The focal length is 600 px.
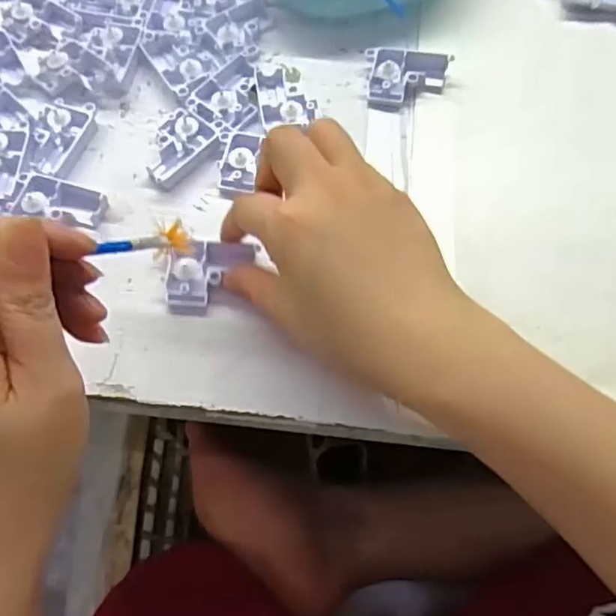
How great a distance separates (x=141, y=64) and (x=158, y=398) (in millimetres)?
216

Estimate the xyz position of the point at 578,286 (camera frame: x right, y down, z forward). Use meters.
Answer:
(0.145, -0.011, 0.323)

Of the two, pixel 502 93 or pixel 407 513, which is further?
pixel 407 513

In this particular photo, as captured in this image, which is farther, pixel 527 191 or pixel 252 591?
pixel 252 591

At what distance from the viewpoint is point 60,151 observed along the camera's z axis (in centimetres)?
35.4

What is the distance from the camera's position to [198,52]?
1.241ft

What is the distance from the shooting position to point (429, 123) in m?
0.363

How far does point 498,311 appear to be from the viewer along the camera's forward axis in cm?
31.4

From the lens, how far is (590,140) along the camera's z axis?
1.176ft

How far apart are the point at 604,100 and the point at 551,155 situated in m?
0.057

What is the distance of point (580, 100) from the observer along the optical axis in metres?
0.373

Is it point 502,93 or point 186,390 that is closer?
point 186,390

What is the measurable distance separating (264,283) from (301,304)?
3.3 cm

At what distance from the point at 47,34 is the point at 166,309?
0.217 metres

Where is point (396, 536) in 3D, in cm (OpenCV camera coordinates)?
(7.1, 18.3, 48.2)

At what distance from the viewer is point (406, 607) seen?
1.637 ft

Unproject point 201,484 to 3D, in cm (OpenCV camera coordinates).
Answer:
(-9.5, 15.8, 53.6)

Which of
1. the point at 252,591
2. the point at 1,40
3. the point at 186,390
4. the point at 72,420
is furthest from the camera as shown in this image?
the point at 252,591

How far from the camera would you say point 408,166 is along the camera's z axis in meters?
0.351

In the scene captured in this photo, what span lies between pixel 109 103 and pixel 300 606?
396 mm

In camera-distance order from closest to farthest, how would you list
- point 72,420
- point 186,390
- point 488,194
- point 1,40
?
point 72,420 < point 186,390 < point 488,194 < point 1,40

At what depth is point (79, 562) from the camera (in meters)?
0.554

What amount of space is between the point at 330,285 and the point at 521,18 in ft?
0.908
